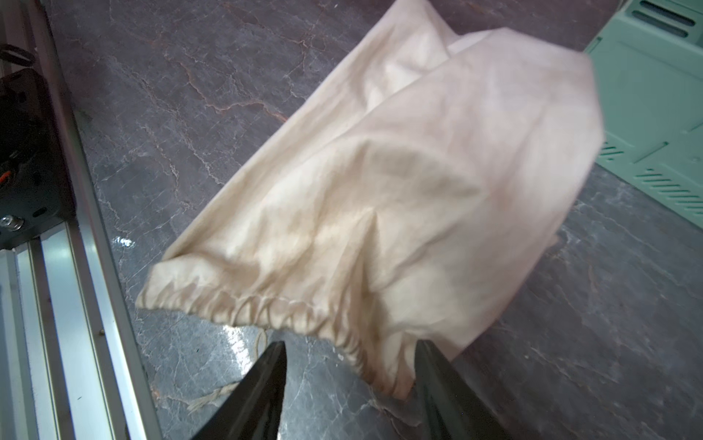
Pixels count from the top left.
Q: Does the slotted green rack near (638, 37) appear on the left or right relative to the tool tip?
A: right
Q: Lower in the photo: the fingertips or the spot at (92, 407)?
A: the spot at (92, 407)
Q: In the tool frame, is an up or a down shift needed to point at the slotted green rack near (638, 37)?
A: up
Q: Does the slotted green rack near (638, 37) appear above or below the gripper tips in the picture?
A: above
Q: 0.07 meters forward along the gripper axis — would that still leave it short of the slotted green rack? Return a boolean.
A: true
